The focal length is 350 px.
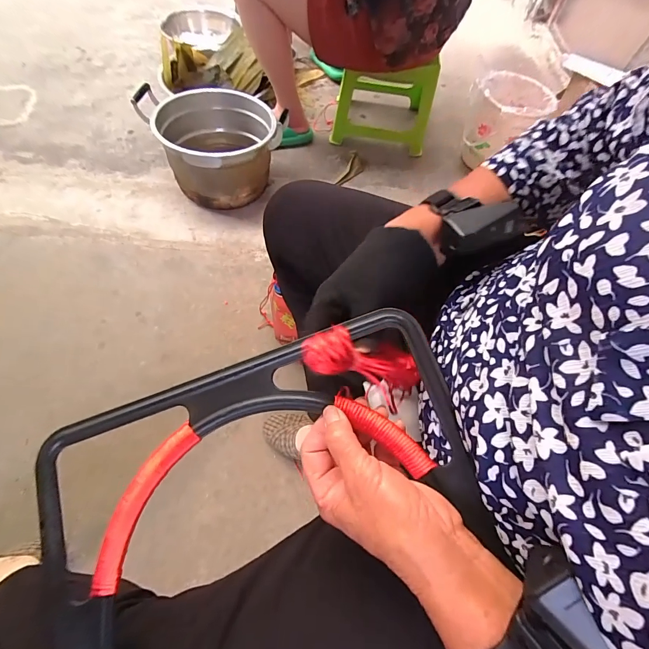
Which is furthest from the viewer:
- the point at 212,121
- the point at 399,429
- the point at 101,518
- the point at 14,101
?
the point at 14,101

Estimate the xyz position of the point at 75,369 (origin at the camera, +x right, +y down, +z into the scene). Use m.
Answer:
(-0.538, 0.098, 0.766)

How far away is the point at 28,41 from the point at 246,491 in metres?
1.983

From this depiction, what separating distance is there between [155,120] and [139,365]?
652 mm

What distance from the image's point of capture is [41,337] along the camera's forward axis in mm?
783

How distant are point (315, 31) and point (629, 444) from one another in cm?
121.3

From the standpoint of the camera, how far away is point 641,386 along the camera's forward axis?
15.1 cm

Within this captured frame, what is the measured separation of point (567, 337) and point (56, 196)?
131.6 cm

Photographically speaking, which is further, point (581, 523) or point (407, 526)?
point (407, 526)

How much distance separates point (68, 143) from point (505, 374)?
5.010ft

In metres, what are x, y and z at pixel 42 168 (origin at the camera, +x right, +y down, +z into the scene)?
(-0.892, -0.493, 1.124)

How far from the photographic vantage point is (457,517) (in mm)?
238

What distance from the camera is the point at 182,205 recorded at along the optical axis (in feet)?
3.508

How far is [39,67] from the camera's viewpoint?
1412 millimetres

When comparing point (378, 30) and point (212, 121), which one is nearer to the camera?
point (378, 30)

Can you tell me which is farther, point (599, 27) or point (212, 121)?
point (599, 27)

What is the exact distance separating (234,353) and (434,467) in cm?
61.5

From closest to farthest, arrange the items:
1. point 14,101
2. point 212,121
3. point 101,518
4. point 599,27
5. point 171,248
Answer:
point 101,518, point 171,248, point 212,121, point 14,101, point 599,27

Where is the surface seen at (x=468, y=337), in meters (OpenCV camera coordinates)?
(0.111, 0.010, 0.272)

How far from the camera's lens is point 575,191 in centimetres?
31.4

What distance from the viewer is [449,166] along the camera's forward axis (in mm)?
1268

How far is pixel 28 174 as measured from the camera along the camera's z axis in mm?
1109

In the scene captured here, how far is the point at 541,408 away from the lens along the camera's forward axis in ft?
0.637
